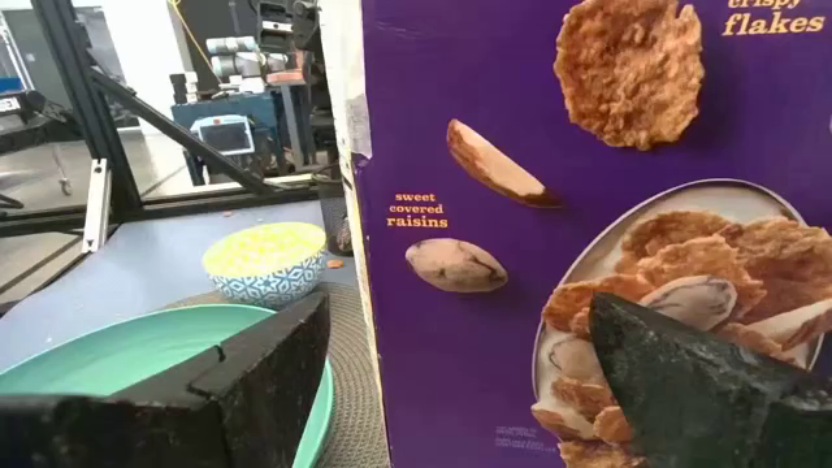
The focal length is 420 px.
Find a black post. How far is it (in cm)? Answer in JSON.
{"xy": [65, 33], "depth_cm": 56.8}
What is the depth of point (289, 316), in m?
0.09
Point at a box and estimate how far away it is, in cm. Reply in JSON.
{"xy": [715, 148], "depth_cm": 9.9}
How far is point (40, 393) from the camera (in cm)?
28.8
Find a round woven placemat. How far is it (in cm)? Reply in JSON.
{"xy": [356, 442], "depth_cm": 26.0}
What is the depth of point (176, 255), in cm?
55.1
